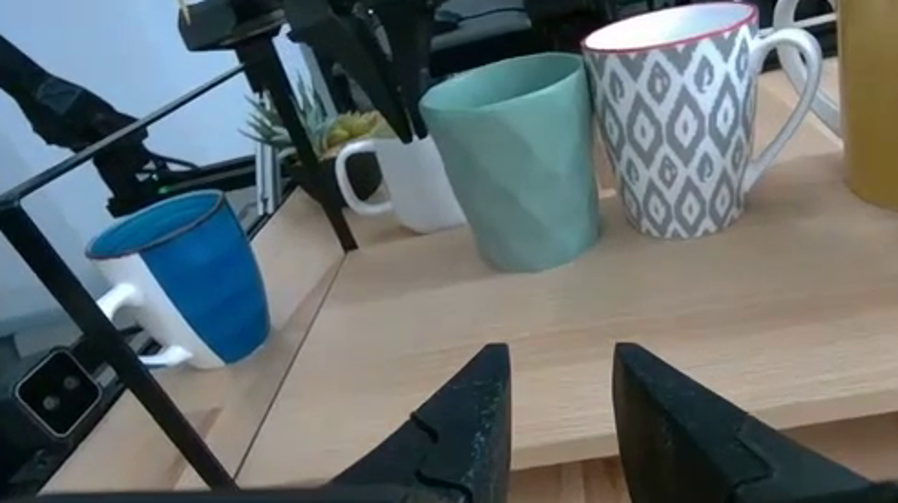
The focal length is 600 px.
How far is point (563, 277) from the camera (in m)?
0.32
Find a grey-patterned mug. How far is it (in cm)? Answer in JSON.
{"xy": [692, 121], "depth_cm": 27.9}
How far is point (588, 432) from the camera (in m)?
0.22
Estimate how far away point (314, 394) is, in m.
0.28
